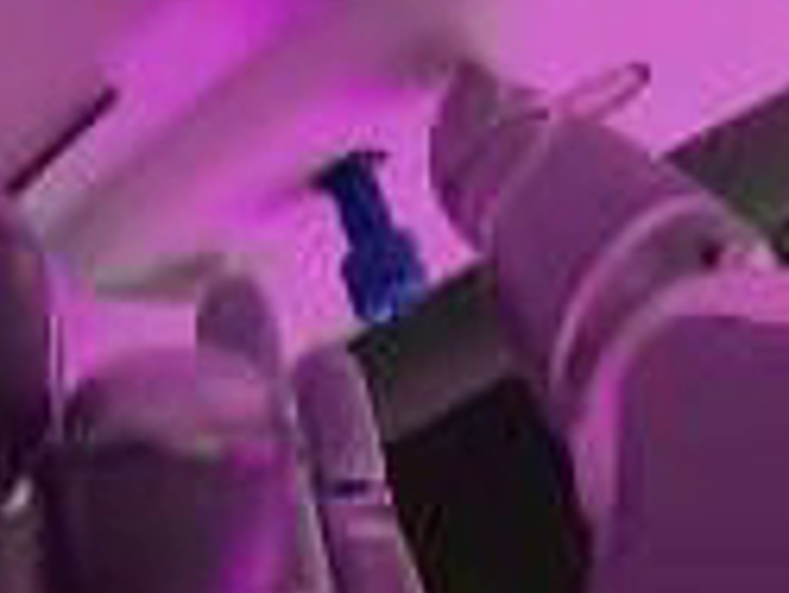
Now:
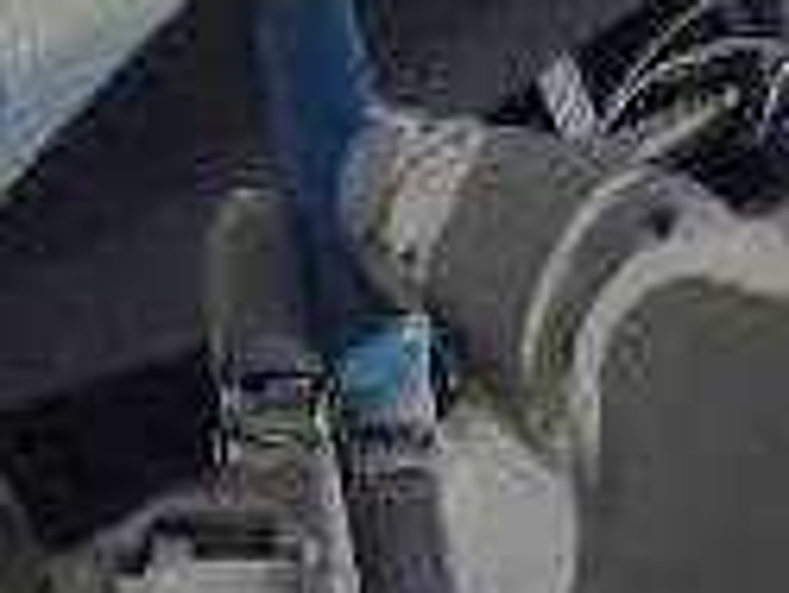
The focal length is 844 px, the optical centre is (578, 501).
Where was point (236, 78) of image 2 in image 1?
[412, 347]
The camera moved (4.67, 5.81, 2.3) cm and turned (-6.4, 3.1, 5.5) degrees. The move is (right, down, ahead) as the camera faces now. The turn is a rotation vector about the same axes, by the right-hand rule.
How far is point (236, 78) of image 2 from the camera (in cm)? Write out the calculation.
In image 1: (412, 347)
Lens distortion: too large to triangulate
Estimated depth: about 32.1 cm
